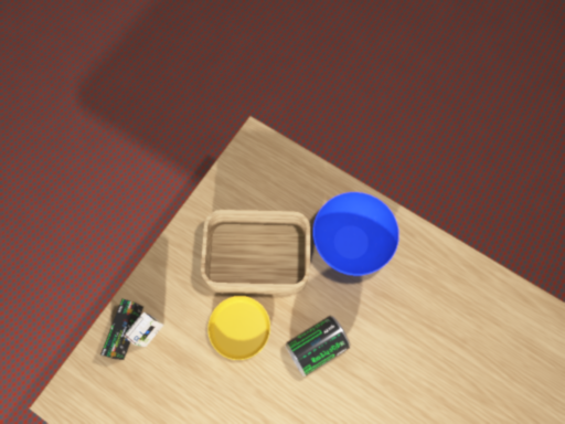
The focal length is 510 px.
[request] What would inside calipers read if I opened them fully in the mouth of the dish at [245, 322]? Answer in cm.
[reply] 12
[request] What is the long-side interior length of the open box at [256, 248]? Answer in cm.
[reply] 20
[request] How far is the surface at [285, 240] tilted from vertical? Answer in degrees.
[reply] 90
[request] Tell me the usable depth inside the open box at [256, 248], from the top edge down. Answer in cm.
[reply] 8
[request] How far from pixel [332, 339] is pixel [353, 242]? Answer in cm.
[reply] 23
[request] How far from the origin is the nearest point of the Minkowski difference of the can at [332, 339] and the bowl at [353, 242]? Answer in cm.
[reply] 9
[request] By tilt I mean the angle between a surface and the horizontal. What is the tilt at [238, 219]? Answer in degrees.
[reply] 89
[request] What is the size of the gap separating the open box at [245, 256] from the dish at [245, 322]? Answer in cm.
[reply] 1
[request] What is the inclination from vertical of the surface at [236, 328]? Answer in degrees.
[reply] 90
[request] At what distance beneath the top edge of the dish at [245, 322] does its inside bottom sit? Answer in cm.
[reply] 2
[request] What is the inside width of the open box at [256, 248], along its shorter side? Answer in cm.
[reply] 14
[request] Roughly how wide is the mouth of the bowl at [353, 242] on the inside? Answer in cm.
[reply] 17
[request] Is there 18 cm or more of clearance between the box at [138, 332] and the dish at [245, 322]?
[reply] nope
